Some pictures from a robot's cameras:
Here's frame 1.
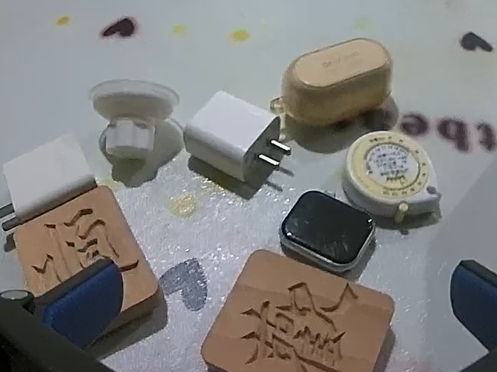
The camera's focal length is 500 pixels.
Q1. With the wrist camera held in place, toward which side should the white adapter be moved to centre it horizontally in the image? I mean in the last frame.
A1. Right.

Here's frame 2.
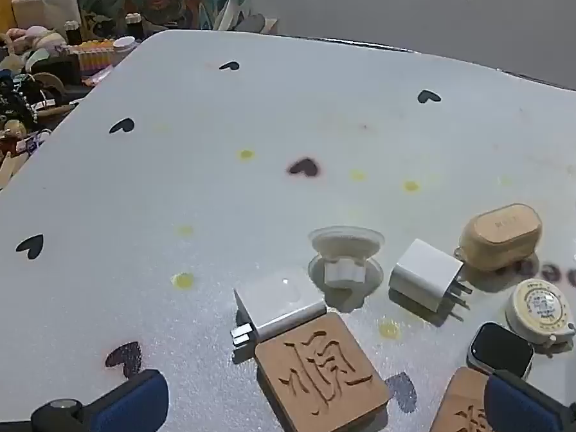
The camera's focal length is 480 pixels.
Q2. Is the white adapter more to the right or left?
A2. Right.

